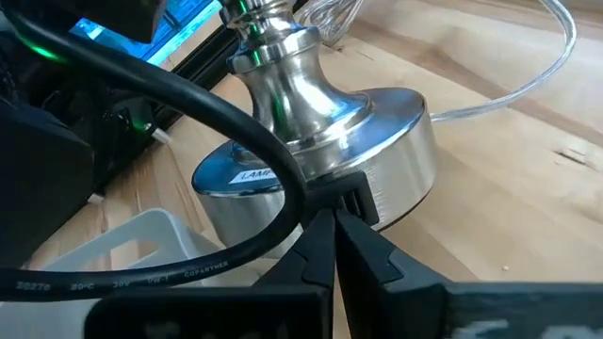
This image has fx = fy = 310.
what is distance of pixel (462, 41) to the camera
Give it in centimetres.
19.7 cm
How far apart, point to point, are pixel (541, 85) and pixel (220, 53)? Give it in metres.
0.305 m
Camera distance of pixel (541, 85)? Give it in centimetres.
16.0 cm
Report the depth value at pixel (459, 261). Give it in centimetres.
13.8 cm
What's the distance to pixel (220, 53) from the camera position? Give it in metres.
0.347 m
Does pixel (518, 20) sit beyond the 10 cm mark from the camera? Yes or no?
yes
